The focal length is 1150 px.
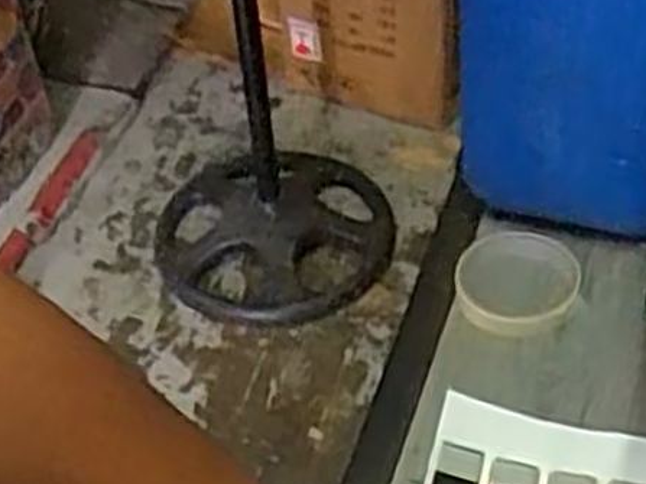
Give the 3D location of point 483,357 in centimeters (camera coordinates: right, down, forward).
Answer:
(10.7, 7.7, 75.9)

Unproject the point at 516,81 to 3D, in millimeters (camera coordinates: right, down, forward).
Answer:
(142, -118, 848)

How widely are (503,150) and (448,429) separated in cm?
25.7

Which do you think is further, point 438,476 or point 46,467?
point 438,476

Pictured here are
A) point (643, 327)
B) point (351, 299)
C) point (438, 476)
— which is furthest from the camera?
point (351, 299)

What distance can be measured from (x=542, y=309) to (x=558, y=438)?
0.110 meters

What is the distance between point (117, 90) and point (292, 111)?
39.3 centimetres

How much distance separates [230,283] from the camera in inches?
76.39

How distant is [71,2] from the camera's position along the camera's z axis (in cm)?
248.9

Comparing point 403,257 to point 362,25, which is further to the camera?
point 362,25

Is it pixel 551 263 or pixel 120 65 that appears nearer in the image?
pixel 551 263

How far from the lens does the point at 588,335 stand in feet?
2.545

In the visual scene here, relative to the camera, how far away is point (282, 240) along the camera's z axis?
1953mm

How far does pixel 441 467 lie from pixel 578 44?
0.308 metres

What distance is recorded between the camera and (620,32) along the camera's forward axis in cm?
76.3

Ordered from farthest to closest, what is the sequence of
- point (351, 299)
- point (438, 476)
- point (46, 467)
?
point (351, 299) → point (438, 476) → point (46, 467)

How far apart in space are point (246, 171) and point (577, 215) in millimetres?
1261

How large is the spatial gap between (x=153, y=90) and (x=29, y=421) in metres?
2.108

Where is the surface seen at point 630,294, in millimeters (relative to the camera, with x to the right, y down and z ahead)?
(215, 36, 797)

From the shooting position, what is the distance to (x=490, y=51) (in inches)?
33.55

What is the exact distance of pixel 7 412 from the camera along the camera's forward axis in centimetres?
37.8

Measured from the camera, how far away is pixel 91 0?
250.0 cm

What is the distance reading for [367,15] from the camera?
2.139 meters
